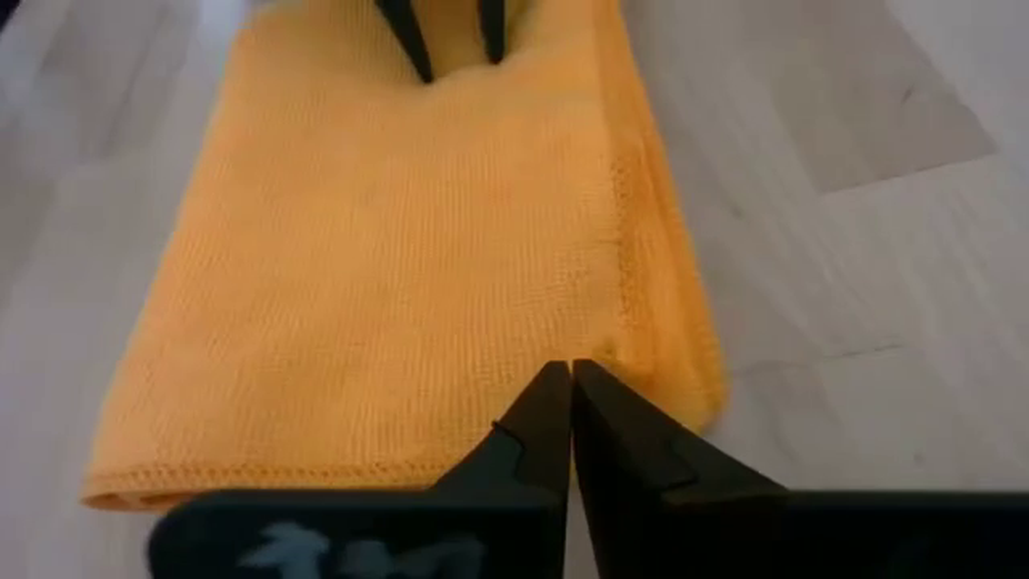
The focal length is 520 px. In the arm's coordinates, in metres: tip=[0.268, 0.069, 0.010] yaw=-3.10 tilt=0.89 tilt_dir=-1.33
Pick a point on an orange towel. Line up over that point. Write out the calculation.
Orange towel: at (430, 242)
Spot straight below the gripper: (582, 414)
Gap right in the picture ≈ -0.039 m
Gap up in the picture ≈ 0.050 m
Picture right, in the arm's axes = (cos(yaw), sin(yaw)) = (cos(-3.10), sin(-3.10)) = (-0.999, -0.042)
Picture up, in the arm's axes = (-sin(yaw), cos(yaw)) = (0.042, -0.999)
Move = gap right × picture right + gap up × picture up = -0.039 × (-0.999, -0.042) + 0.050 × (0.042, -0.999) = (0.041, -0.048) m
New position = tip + move = (0.268, 0.069) + (0.041, -0.048) = (0.309, 0.021) m
Length of the move = √(0.041² + (-0.048)²) = 0.063 m
Already lined up (within 0.02 m)? 0.063 ≥ 0.02, so no
